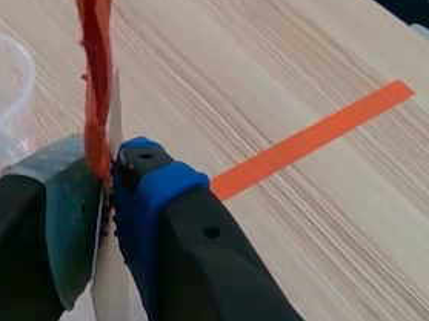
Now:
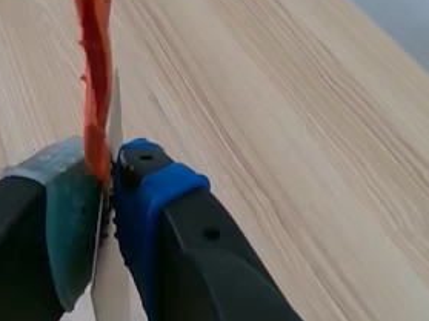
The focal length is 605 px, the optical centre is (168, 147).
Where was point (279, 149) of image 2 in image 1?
out of view
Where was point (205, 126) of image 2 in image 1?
out of view
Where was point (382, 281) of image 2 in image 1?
[211, 53]
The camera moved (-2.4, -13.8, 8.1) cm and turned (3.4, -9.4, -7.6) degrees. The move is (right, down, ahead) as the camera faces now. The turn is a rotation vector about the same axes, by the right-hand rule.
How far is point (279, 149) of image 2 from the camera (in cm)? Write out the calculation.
Match in image 1: out of view, so can't triangulate
Depth ≈ 52.1 cm
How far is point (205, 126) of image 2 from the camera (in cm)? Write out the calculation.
Match in image 1: out of view, so can't triangulate
Depth ≈ 53.8 cm
